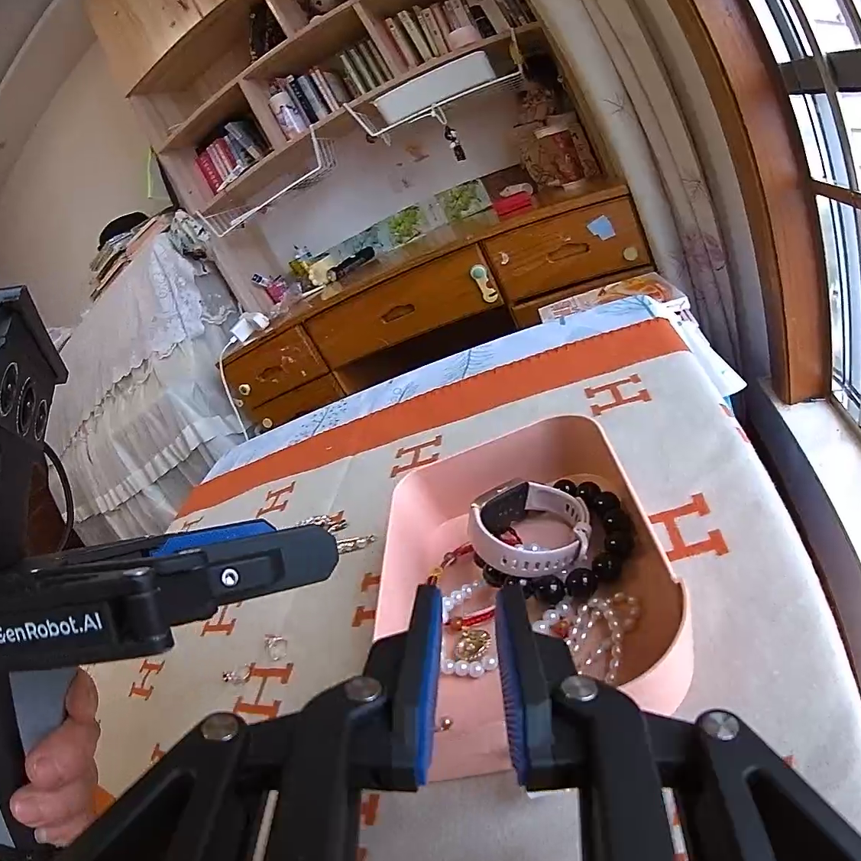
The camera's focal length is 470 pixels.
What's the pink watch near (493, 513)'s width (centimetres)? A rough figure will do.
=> 6 centimetres
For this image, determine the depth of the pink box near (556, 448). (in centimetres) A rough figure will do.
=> 28 centimetres
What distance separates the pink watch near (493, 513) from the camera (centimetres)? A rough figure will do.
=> 24 centimetres
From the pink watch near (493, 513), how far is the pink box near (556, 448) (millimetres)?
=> 66 millimetres
